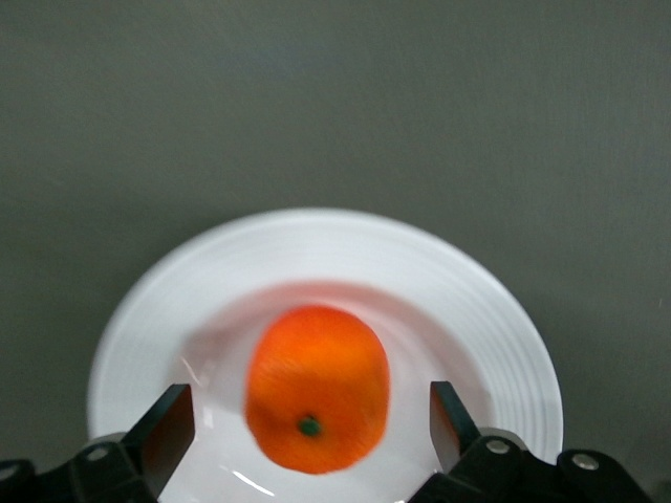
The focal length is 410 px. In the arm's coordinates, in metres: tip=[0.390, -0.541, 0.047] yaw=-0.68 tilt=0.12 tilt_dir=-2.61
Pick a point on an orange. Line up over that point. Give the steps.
Orange: pixel (318, 377)
Going straight down, the gripper lands at: (313, 409)
Error right in the picture: about 0.003 m
Error up in the picture: about 0.018 m
Picture right, in the arm's axes = (cos(yaw), sin(yaw)) = (cos(-0.68), sin(-0.68)) = (0.778, -0.629)
Picture up, in the arm's axes = (-sin(yaw), cos(yaw)) = (0.629, 0.778)
Move = error right * picture right + error up * picture up = 0.003 * (0.778, -0.629) + 0.018 * (0.629, 0.778) = (0.014, 0.012) m
Goal = tip + move = (0.390, -0.541) + (0.014, 0.012) = (0.404, -0.529) m
Distance to move = sqrt(0.014^2 + 0.012^2) = 0.018 m
Lined up to begin with (within 0.02 m)? 0.018 < 0.02, so yes
